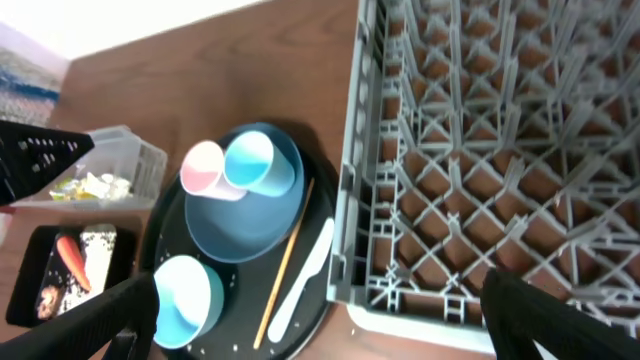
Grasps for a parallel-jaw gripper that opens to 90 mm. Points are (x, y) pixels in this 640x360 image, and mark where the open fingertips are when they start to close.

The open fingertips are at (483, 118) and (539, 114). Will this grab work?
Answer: Yes

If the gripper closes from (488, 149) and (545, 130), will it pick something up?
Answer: No

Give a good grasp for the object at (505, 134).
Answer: [[492, 126], [528, 129]]

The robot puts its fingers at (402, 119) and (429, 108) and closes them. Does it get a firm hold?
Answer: No

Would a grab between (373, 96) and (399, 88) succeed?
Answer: No

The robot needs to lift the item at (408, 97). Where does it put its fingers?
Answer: [[395, 96], [421, 86]]

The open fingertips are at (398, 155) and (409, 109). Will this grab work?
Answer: Yes

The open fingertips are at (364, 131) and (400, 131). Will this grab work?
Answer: No

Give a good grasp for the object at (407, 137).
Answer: [[393, 135], [421, 130]]

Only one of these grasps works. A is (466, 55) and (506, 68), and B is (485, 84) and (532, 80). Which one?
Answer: B

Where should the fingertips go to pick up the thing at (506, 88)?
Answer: [[492, 81], [526, 83]]

